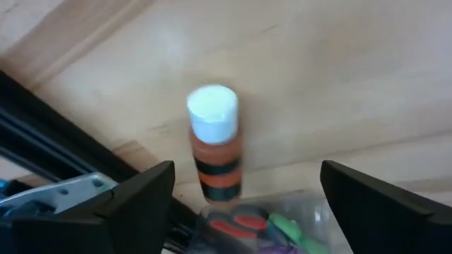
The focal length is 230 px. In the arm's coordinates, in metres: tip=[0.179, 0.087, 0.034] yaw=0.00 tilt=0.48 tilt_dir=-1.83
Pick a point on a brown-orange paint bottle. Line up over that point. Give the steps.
Brown-orange paint bottle: pixel (212, 101)
Where the gripper would land: (254, 103)
Error right in the picture ≈ -0.023 m
Error up in the picture ≈ 0.011 m
Picture right, in the arm's axes = (cos(yaw), sin(yaw)) = (cos(0.00), sin(0.00)) = (1.000, 0.000)
Picture up, in the arm's axes = (-sin(yaw), cos(yaw)) = (0.000, 1.000)
Move = error right * picture right + error up * picture up = -0.023 * (1.000, 0.000) + 0.011 * (0.000, 1.000) = (-0.023, 0.011) m
Target = tip + move = (0.179, 0.087) + (-0.023, 0.011) = (0.156, 0.098) m
Distance to move = sqrt((-0.023)^2 + 0.011^2) = 0.025 m
Lined up before the move (within 0.02 m)? 0.025 >= 0.02, so no
